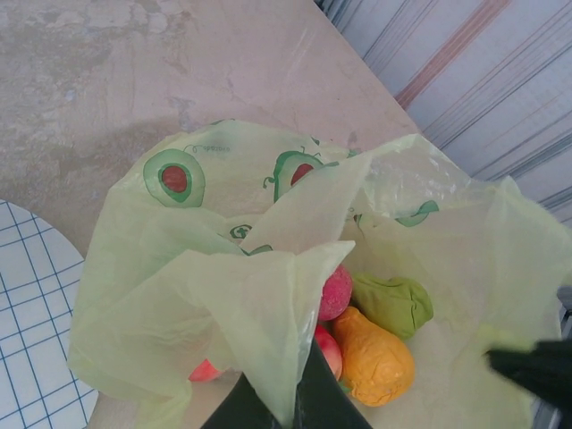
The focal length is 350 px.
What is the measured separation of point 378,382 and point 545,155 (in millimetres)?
477

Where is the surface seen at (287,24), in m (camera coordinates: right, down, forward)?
(0.008, -0.312, 0.575)

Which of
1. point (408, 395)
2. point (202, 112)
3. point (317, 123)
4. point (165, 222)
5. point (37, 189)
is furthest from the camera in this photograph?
point (317, 123)

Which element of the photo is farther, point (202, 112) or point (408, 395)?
point (202, 112)

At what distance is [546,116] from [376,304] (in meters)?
0.430

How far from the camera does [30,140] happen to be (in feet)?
1.030

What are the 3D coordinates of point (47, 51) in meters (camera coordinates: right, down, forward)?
(-0.248, -0.170, 0.363)

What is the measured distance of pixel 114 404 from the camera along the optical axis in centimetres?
25.0

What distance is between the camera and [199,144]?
27.7 centimetres

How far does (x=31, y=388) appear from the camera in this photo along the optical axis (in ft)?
0.760

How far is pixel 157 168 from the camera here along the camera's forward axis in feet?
0.857

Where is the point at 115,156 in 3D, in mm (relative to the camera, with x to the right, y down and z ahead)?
(-164, -54, 341)

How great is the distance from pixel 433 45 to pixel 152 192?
0.559 metres

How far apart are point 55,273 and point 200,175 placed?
13.7cm

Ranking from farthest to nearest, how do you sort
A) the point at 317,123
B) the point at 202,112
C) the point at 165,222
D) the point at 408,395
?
1. the point at 317,123
2. the point at 202,112
3. the point at 408,395
4. the point at 165,222

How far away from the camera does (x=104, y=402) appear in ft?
0.813

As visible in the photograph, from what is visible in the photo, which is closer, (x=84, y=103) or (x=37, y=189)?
(x=37, y=189)

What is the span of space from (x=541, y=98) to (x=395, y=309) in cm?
43.1

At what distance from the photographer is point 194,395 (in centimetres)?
27.0

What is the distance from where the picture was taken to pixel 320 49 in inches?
22.92

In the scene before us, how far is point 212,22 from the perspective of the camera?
49.7cm

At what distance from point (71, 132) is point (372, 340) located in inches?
13.40

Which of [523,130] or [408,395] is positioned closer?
[408,395]
